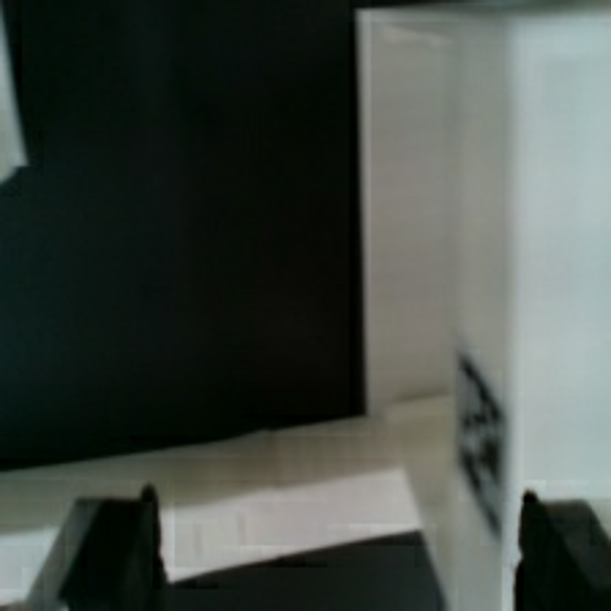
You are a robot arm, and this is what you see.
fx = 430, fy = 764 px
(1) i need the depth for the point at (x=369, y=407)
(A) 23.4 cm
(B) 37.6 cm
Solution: A
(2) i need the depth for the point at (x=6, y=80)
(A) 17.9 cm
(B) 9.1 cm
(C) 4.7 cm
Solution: A
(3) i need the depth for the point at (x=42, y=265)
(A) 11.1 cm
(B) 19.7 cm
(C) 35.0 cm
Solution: B
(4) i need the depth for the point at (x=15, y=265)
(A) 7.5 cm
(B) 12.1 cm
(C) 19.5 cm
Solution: C
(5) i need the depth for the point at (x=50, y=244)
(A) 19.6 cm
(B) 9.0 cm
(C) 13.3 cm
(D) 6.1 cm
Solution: A
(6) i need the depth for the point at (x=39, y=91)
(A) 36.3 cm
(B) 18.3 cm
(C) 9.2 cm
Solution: B
